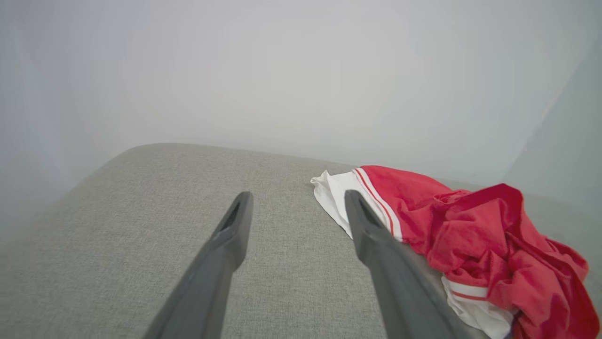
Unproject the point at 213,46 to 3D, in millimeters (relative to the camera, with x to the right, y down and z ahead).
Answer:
(-189, -251, 502)

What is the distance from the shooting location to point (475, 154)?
0.689 metres

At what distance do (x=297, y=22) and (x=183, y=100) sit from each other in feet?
1.053

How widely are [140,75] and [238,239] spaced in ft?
1.999

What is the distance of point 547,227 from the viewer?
0.358 m

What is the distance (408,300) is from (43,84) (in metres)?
0.826

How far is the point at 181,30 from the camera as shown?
0.483 meters

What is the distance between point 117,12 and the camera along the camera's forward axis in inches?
18.10

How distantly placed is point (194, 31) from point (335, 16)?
0.301 meters

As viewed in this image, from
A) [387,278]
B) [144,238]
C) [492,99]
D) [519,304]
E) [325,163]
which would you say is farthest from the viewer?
[492,99]

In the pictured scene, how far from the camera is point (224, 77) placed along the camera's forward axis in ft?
1.754

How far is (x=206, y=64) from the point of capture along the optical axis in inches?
20.44

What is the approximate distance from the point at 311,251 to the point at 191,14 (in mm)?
511

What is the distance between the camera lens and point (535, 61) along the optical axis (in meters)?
0.572

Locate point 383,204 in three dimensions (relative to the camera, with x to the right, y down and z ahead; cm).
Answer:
(12.0, 6.1, 33.6)

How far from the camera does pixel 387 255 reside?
0.225ft

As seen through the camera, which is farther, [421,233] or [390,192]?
[390,192]

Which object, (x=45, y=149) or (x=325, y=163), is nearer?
(x=325, y=163)

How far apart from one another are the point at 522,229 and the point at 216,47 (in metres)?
0.588

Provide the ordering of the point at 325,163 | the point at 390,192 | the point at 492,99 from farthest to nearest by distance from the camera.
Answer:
the point at 492,99 → the point at 325,163 → the point at 390,192

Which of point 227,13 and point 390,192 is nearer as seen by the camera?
point 390,192

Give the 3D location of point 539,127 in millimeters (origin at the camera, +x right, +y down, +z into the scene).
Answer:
(724, -103, 670)

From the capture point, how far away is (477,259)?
0.239 meters
